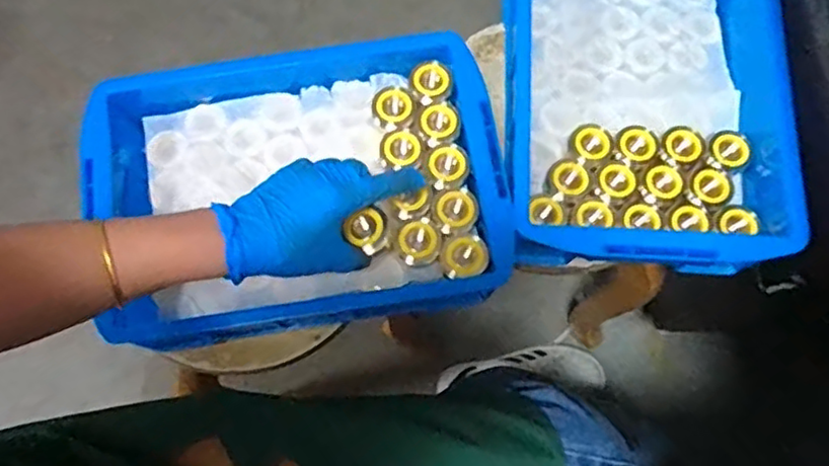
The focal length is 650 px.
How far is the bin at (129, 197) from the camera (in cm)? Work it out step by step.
Edges: (81, 213), (499, 147)
Actual size ≈ 39.0 cm
Size in the image = √((499 − 81)² + (213 − 147)²) = 423 px
Distance from the camera = focal length × actual size / size in the image = 650 × 39.0 / 423 = 59.9 cm
